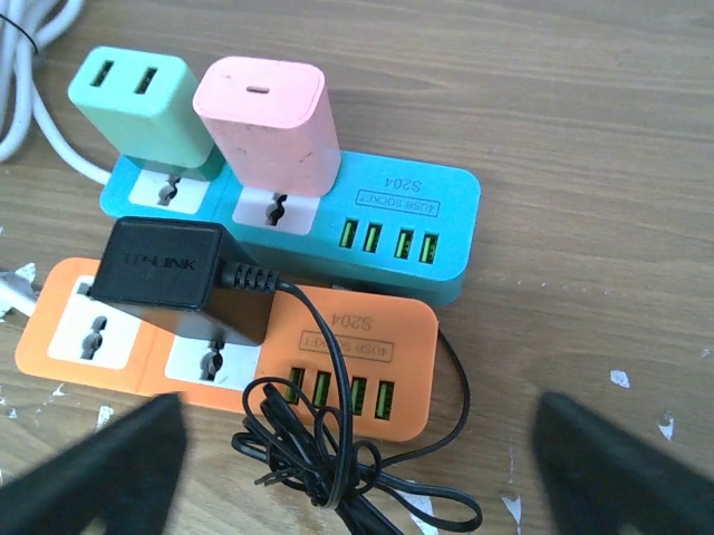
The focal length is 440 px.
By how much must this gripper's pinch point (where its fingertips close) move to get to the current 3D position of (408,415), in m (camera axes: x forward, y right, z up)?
(0.047, 0.016, -0.015)

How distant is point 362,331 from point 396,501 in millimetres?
66

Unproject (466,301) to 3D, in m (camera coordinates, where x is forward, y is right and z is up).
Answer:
(0.185, 0.046, -0.014)

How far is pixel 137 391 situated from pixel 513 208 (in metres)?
0.171

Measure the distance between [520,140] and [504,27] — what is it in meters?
0.075

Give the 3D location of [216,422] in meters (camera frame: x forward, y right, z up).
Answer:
(0.178, -0.058, -0.063)

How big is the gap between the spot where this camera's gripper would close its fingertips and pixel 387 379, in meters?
0.052

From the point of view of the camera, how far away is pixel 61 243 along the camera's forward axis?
0.218 metres

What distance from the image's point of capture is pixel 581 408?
0.086 m

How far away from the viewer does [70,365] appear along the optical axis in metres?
0.161

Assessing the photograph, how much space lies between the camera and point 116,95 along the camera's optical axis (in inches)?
5.82

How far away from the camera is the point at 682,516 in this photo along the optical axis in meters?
0.059

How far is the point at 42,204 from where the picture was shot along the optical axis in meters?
0.228

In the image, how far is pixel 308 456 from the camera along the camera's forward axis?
12.9 cm

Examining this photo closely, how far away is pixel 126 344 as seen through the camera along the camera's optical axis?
0.162 metres

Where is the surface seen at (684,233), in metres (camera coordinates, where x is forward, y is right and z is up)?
(0.185, 0.139, 0.015)

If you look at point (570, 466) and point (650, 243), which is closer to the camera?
point (570, 466)

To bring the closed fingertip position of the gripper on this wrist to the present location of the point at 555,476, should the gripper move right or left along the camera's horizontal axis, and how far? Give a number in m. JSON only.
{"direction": "right", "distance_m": 0.041}

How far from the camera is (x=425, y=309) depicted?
153 millimetres

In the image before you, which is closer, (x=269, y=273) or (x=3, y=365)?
(x=269, y=273)

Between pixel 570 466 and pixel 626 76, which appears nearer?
pixel 570 466

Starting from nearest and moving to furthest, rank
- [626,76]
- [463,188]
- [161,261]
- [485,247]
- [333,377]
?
[161,261] → [333,377] → [463,188] → [485,247] → [626,76]

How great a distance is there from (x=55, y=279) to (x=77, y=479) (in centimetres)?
13.8

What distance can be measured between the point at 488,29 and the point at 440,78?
0.043 m

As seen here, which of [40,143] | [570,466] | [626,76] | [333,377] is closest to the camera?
[570,466]

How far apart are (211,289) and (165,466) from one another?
4.3cm

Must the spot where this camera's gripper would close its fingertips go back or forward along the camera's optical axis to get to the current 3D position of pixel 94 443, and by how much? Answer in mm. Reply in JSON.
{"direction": "back", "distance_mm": 24}
